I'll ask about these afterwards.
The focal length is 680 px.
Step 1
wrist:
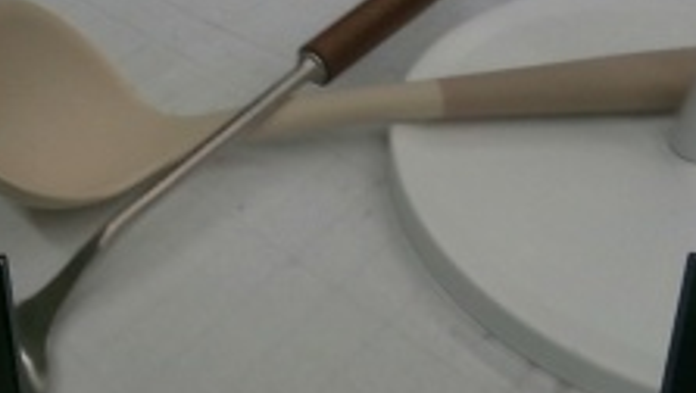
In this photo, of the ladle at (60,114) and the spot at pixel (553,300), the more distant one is the ladle at (60,114).
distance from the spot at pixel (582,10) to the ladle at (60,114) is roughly 8.6 inches
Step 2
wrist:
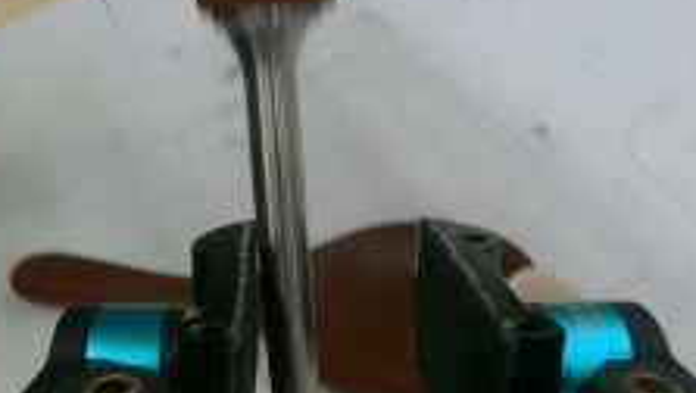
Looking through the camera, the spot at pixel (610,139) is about 11.4 inches away.
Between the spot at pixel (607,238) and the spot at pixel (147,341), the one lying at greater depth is the spot at pixel (607,238).
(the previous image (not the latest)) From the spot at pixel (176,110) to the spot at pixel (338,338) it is 5.0 inches.
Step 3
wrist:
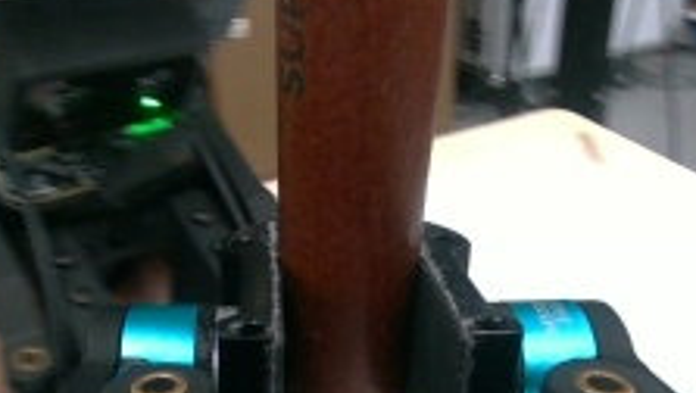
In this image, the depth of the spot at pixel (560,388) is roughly 2.7 inches.
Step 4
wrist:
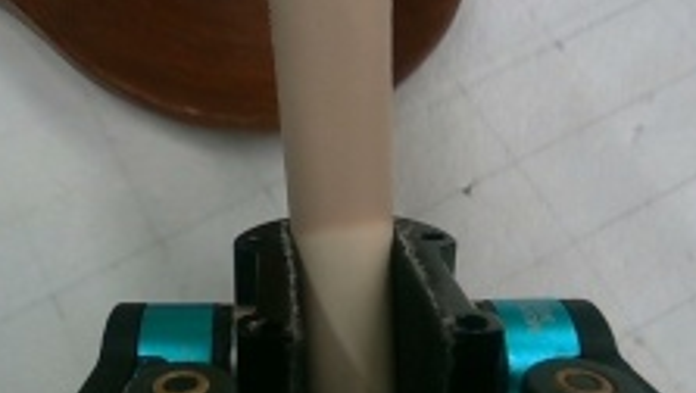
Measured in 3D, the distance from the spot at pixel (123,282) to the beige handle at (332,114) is 2.8 inches.
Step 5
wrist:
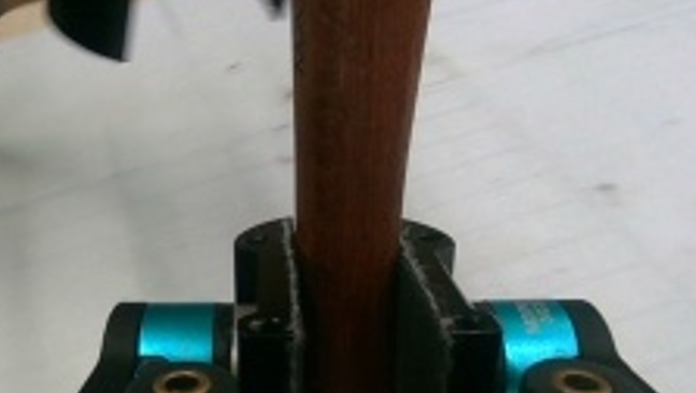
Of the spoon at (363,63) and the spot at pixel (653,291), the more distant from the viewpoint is the spot at pixel (653,291).
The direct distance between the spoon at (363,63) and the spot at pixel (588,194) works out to 9.1 inches.
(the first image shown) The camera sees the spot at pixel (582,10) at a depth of 12.1 inches.
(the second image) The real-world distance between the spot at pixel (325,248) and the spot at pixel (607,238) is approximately 4.0 inches.
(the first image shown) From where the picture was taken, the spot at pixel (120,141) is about 10.1 inches away.
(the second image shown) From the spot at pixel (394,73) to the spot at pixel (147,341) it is 11.2 inches.
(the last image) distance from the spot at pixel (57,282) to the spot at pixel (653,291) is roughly 8.9 inches
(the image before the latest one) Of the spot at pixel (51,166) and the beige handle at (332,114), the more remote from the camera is the spot at pixel (51,166).
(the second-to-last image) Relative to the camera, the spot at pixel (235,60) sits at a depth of 5.6 inches.
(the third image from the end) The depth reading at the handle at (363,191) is 3.2 inches.
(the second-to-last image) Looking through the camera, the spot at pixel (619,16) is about 6.3 inches away.
